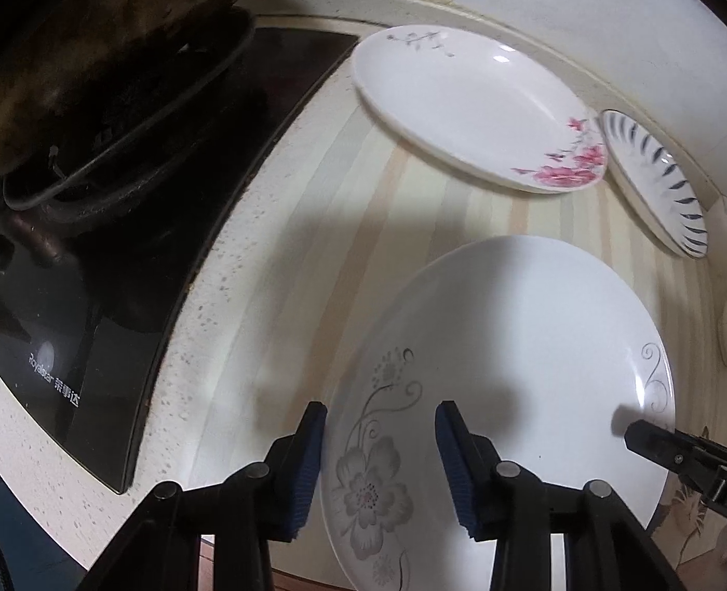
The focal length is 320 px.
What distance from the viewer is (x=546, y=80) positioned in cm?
23.4

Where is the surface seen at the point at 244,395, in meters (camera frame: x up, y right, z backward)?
(-0.046, -0.056, -0.136)

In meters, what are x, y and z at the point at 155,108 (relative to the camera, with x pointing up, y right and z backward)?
(0.093, -0.101, -0.109)

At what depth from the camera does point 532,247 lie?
0.465 ft

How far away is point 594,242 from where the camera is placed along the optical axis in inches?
7.60

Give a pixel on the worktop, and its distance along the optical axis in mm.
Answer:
(285, 263), 159 mm

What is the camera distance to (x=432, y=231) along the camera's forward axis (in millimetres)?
175

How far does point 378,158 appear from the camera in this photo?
0.615 ft

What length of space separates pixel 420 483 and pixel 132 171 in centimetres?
21.6

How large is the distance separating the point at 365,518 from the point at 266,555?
2.62 inches

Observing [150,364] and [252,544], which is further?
[150,364]

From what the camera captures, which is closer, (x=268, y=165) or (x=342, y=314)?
(x=342, y=314)

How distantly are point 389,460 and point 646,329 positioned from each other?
0.553 ft

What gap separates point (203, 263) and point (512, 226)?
7.26 inches

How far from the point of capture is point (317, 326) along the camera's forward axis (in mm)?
152

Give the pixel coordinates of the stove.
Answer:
[82, 263]

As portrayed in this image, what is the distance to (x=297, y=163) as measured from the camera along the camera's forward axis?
0.589 ft

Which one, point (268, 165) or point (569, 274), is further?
point (268, 165)

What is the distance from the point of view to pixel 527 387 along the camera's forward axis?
0.476 feet
